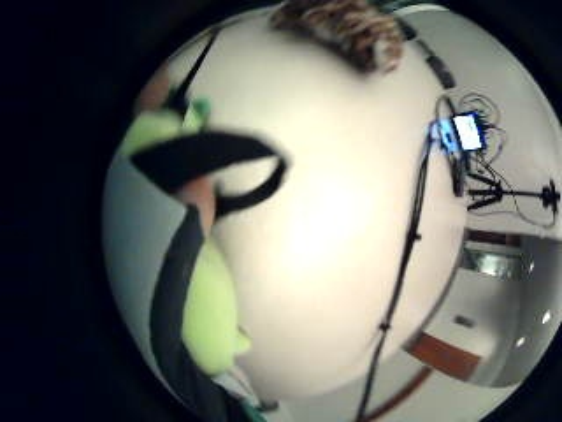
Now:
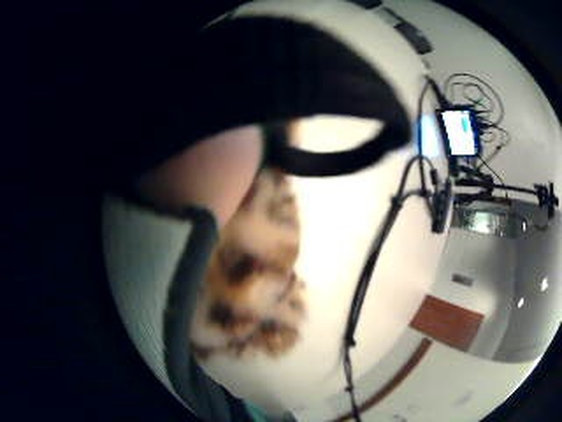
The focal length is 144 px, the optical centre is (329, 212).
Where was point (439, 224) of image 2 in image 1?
[458, 183]
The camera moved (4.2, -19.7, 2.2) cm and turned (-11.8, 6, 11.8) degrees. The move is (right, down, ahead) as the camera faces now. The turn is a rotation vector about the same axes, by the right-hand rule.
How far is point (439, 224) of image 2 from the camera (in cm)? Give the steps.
In image 1: (458, 183)
Lens distortion: too large to triangulate
Depth by eye ≈ 22.1 cm
